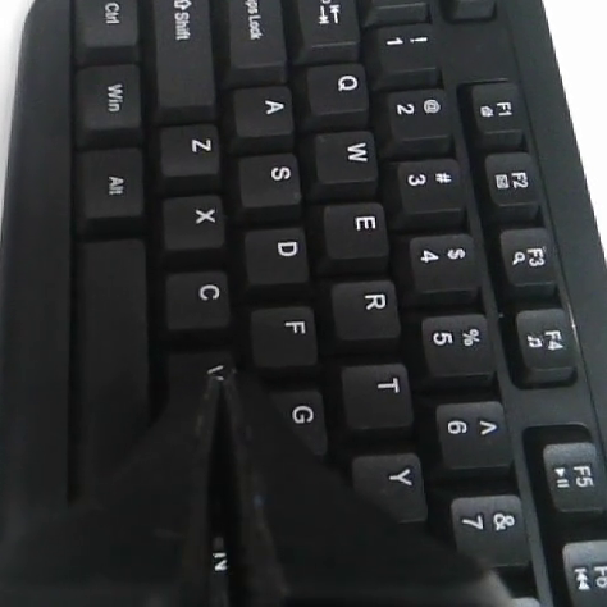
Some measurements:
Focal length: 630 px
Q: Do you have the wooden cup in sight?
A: No
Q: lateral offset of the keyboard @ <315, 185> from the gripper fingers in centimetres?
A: right by 2.4
